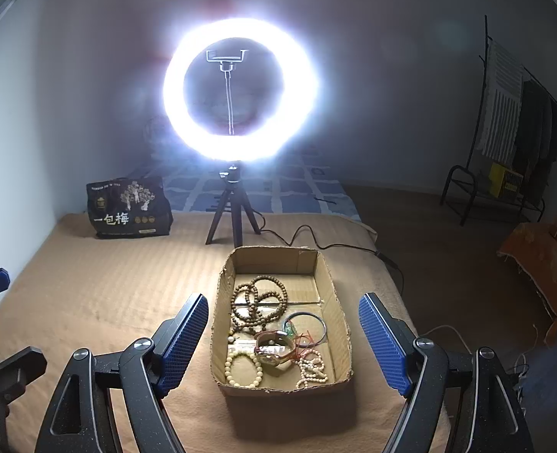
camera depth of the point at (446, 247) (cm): 112.1
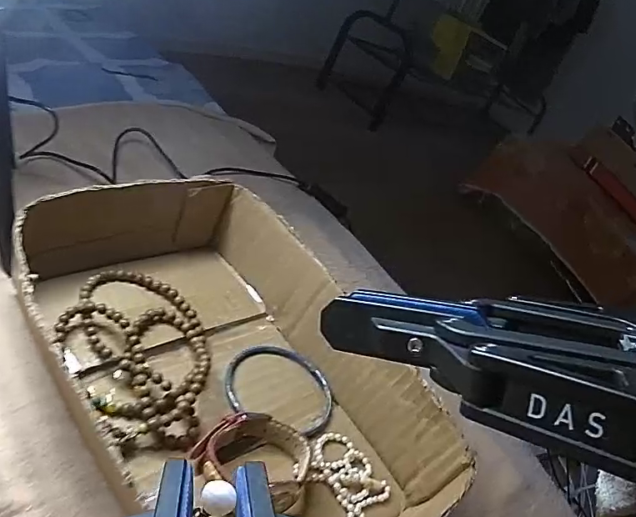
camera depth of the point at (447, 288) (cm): 119.4
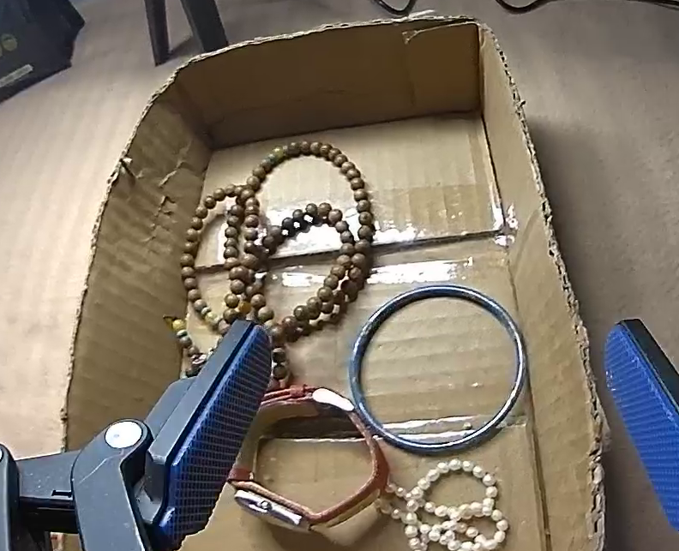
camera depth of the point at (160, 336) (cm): 23.2
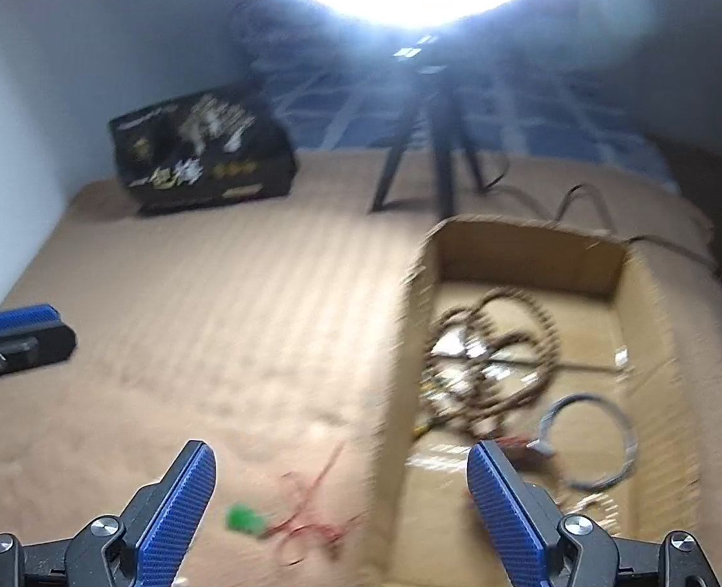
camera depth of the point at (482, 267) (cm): 31.5
